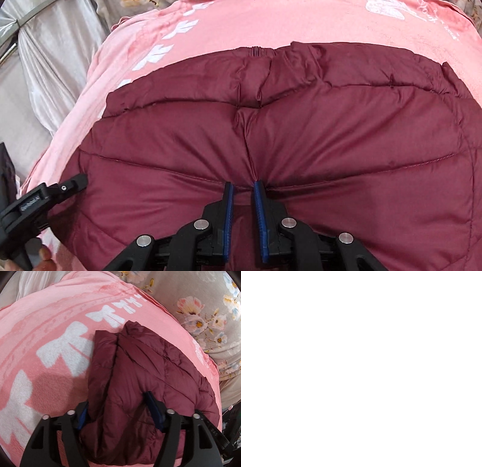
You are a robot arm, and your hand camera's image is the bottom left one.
camera to the pink blanket seen at (43,333) distance pls
I need it in mm. -> 125 millimeters
Let me know whether the maroon quilted puffer jacket seen at (151,363) is farther from the camera than 300 millimeters. -> no
The surface at (65,407) is how far from the camera in mm? -> 96 millimeters
Checking: how far is the surface at (130,402) from my camera right now in mm? -> 102 millimeters
Which object has the greater depth, the surface at (111,302) or the surface at (152,379)? -> the surface at (111,302)
How far is it from the maroon quilted puffer jacket seen at (151,363) over to the pink blanket seen at (43,333) in mm? -> 202 millimeters
Compute the depth of the surface at (120,347) in camera coordinates. I need it in mm. -> 139 millimeters
